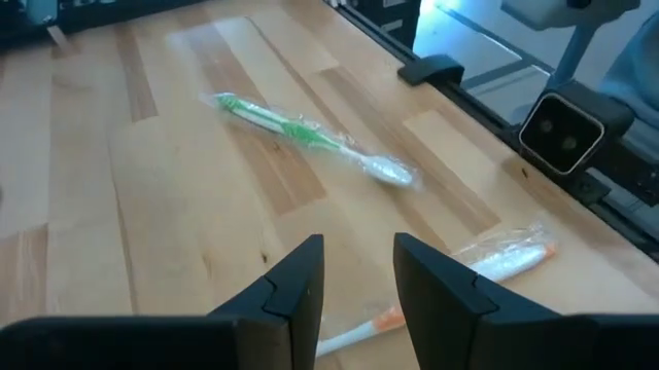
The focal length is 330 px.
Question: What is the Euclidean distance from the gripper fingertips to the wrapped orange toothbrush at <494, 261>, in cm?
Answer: 12.3 centimeters.

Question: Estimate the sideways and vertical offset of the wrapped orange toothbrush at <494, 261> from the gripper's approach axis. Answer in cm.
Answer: Right 8.5 centimeters / down 5.1 centimeters.

